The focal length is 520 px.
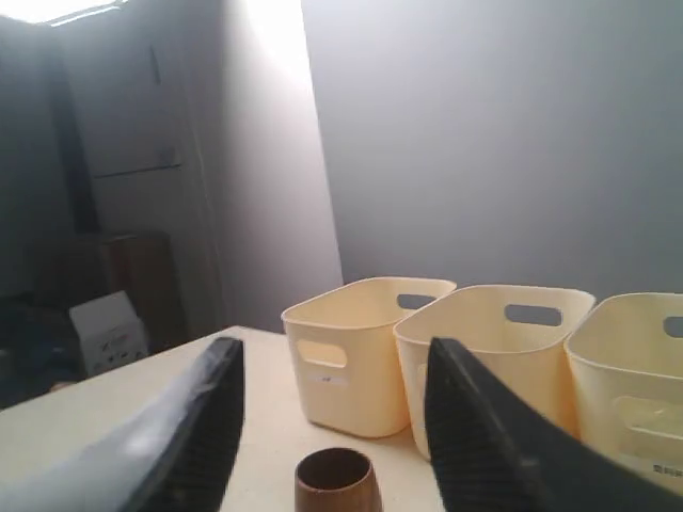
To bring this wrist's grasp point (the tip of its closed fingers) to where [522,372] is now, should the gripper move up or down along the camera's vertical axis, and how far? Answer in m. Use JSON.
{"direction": "down", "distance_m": 0.096}

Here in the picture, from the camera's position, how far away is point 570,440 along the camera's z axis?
0.255 feet

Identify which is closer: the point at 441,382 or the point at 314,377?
the point at 441,382

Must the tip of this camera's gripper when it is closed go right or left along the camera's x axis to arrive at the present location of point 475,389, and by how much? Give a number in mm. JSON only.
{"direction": "right", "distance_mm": 24}

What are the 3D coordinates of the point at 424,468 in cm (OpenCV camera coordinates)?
(9.1, 25.2, 56.7)

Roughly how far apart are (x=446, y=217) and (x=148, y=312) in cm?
136.6

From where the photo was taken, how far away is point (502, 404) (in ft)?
0.287

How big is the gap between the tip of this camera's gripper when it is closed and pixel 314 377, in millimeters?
565

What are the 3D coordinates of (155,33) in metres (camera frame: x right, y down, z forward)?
(-0.671, -0.728, 1.931)

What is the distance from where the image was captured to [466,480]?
9.1cm

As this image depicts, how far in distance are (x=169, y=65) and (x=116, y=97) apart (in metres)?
0.453

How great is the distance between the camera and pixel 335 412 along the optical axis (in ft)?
2.153

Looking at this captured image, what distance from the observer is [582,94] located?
0.919 metres

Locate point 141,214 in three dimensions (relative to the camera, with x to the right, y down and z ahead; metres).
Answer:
(-0.855, -0.080, 2.281)

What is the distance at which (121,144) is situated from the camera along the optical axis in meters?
2.289

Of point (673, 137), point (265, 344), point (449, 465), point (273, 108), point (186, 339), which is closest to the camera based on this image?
point (449, 465)

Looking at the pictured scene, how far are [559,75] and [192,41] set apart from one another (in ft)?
4.200

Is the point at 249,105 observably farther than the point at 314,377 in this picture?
Yes

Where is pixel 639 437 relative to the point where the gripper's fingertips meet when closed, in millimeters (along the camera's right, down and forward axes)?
(246, 135, 313)

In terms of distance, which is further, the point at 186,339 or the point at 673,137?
the point at 186,339

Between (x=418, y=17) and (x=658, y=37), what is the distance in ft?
1.491

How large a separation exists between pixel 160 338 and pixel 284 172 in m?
0.946

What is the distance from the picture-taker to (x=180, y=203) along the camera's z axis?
6.704 ft

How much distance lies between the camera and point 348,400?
0.636m

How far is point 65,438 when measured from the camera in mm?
742

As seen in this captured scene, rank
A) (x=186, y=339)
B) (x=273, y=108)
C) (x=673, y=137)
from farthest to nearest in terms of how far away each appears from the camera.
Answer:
(x=186, y=339), (x=273, y=108), (x=673, y=137)

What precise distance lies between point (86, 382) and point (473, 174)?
84.1 centimetres
